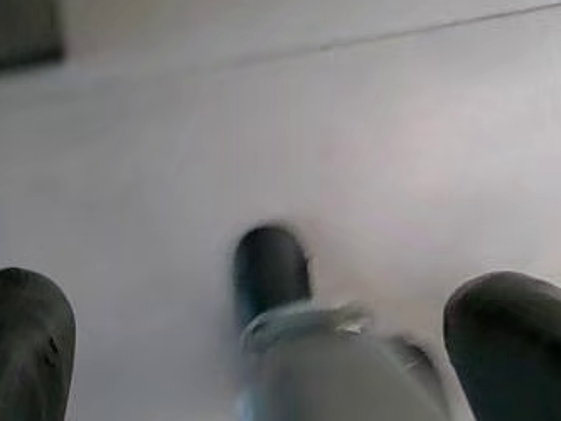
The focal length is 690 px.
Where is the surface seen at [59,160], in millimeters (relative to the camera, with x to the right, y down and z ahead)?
(-201, -45, 614)

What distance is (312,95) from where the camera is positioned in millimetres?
622

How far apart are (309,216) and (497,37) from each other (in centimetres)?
22.5

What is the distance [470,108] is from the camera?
0.63 m

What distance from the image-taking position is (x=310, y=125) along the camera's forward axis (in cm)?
62.3

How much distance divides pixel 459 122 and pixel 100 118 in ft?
1.04

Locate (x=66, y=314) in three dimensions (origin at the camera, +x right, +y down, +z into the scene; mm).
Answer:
(-33, 16, 102)

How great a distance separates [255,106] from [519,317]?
1.776 feet

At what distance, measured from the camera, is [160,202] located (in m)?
0.62

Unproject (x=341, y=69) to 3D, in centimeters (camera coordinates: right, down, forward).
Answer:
(5.2, -12.2, 62.4)

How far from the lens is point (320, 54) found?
62.2 cm

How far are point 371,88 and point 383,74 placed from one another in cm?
1.5

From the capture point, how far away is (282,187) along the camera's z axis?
24.52 inches

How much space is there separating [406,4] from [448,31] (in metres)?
0.04

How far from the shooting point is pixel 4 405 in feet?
0.23

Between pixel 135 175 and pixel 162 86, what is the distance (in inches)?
3.26

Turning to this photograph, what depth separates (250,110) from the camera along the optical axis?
24.39 inches

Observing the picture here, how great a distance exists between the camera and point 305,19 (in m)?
0.62
